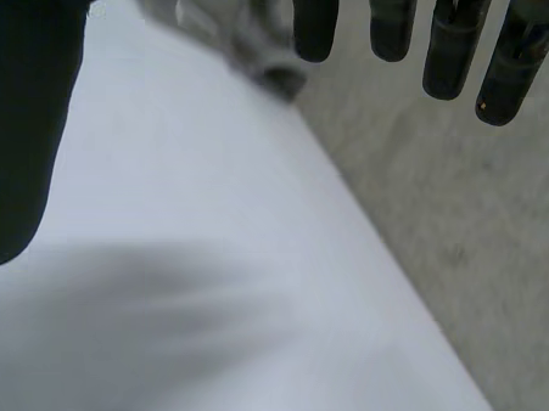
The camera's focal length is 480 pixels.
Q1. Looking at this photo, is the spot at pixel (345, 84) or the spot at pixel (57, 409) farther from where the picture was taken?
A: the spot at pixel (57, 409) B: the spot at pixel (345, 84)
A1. B

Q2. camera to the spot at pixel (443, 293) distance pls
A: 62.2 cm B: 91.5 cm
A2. A

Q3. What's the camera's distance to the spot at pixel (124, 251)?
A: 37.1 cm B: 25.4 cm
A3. B

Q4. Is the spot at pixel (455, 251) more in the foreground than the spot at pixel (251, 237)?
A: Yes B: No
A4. B

